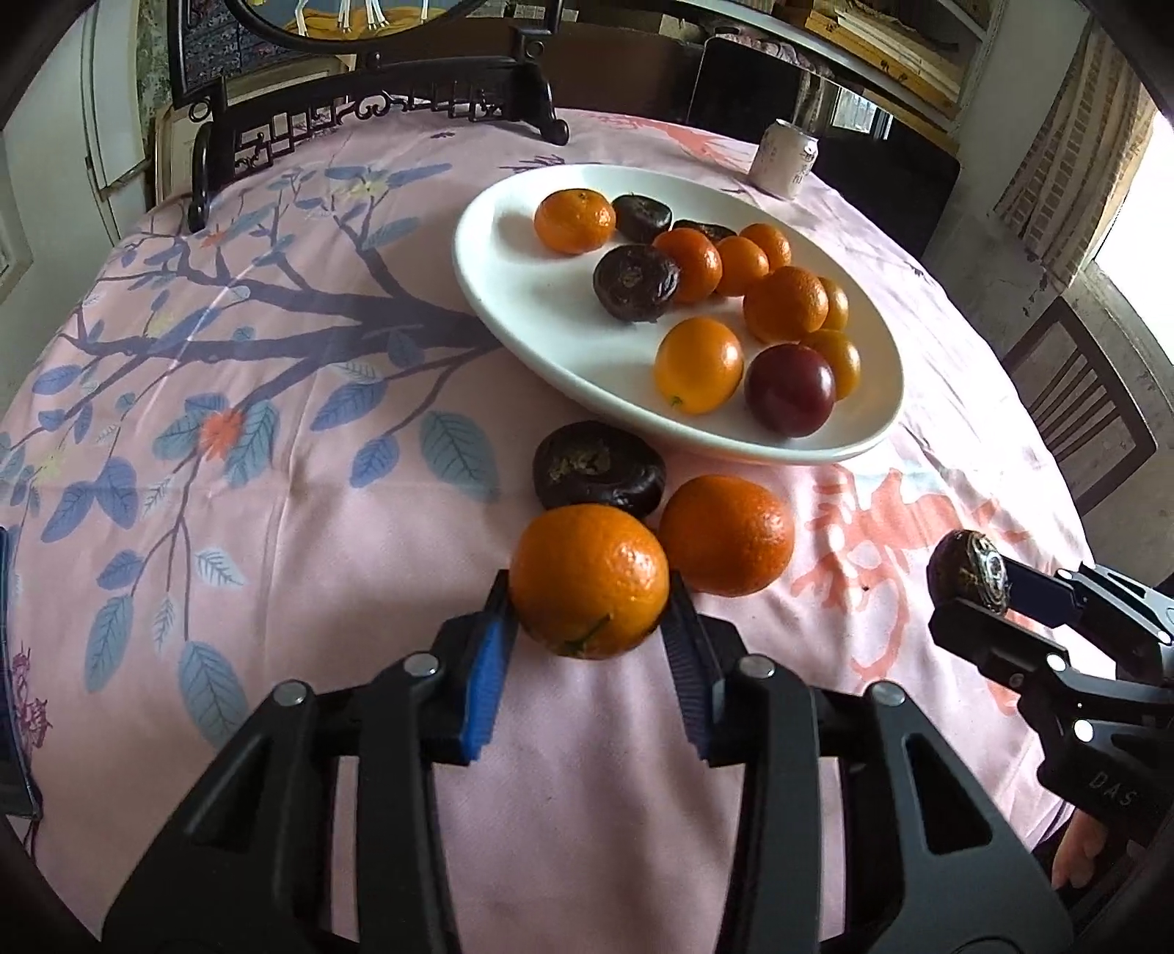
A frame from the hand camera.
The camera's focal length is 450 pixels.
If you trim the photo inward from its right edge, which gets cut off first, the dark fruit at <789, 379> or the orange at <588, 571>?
the dark fruit
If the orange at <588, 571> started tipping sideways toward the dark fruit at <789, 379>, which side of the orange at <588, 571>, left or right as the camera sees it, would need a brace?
right
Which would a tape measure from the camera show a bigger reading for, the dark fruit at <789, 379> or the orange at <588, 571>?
the dark fruit
